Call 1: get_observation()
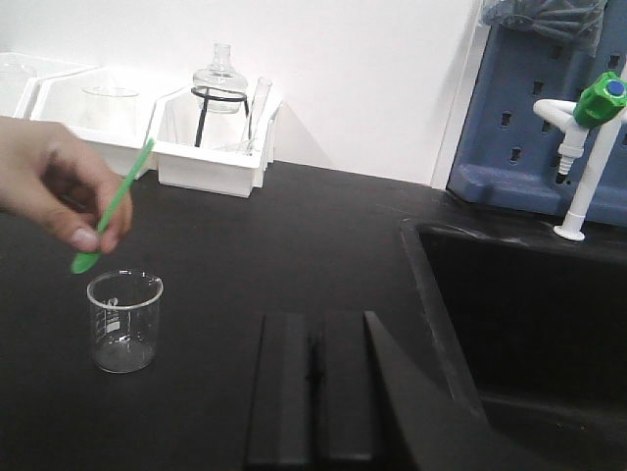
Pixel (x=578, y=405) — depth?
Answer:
0.777 m
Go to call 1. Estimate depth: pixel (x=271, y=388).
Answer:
0.090 m
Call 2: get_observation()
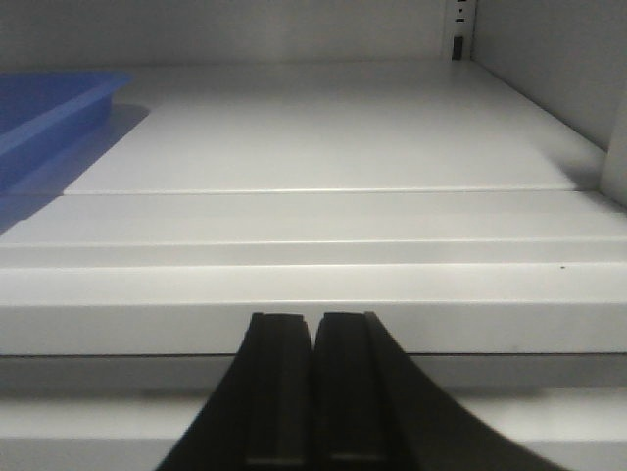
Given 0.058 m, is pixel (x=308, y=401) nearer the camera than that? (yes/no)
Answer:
no
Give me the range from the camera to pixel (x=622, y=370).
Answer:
0.193 m
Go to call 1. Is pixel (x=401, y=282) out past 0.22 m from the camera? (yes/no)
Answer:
yes
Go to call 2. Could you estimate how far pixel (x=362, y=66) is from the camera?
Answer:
0.521 m
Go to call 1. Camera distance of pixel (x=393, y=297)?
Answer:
0.508 m
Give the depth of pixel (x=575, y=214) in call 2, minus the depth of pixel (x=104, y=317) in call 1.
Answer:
-0.105 m
